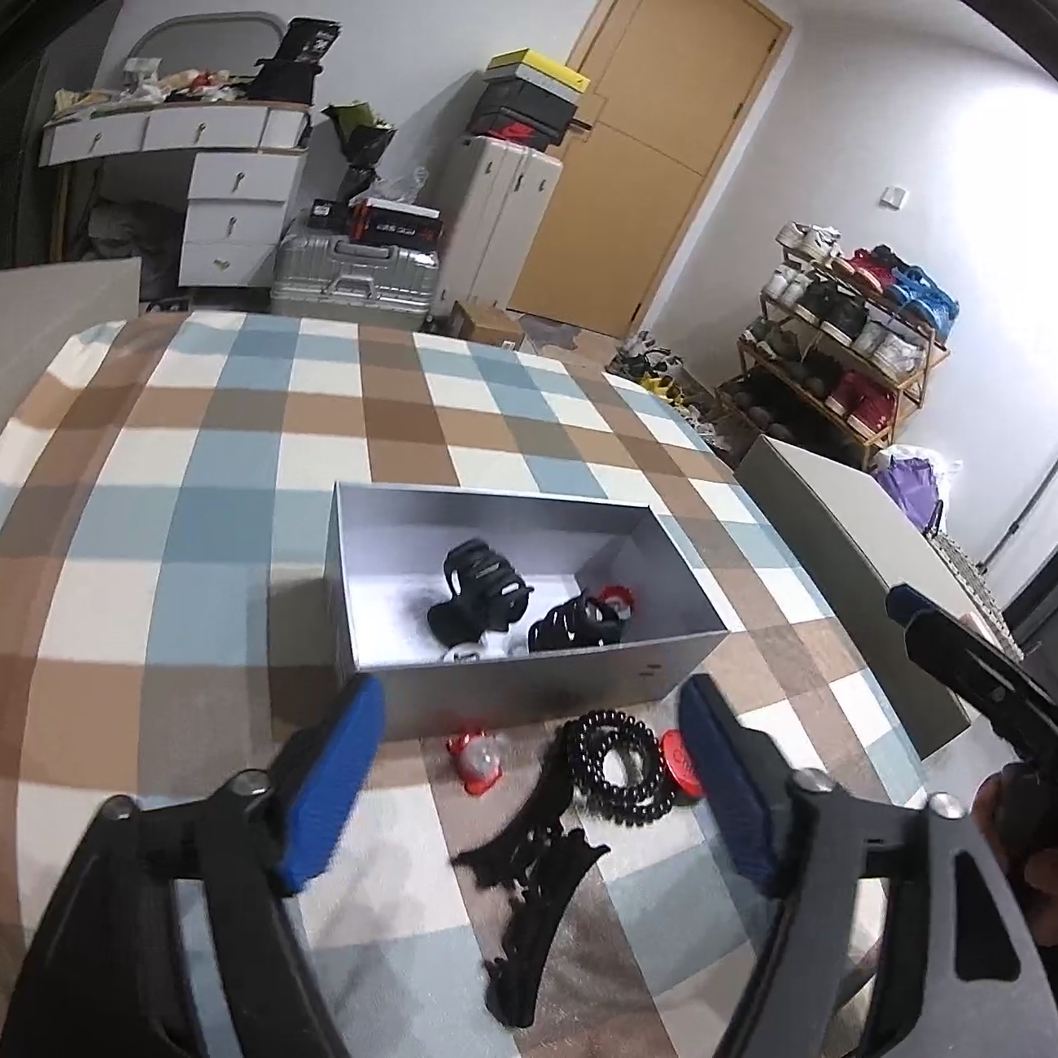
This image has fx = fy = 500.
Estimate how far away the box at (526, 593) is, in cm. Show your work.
True span ≈ 11.4 cm
Opposite edges: (519, 723), (532, 495)
Span in the image = √((532 − 519)² + (723 − 495)²) = 228 px
Depth = focal length × true span / span in the image = 500 × 11.4 / 228 = 25.0 cm
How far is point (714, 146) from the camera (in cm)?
164.8
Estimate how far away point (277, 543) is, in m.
0.250
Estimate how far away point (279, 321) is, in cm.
43.6
